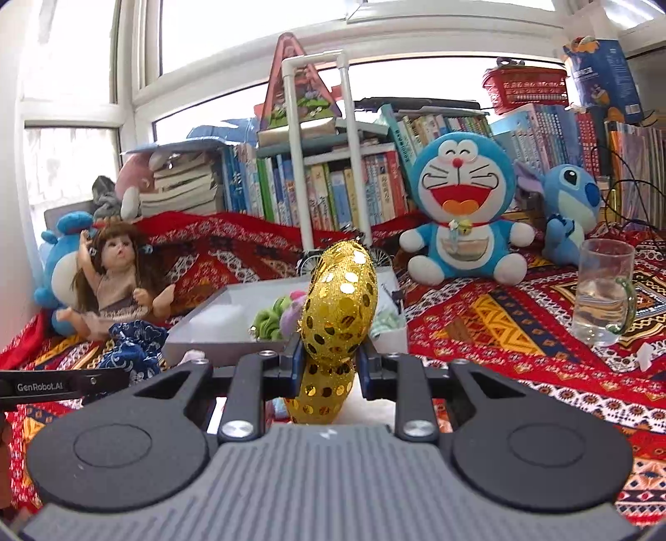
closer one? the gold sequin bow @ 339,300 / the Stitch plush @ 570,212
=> The gold sequin bow.
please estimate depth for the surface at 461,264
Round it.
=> About 18 inches.
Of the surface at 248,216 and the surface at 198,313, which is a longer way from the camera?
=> The surface at 248,216.
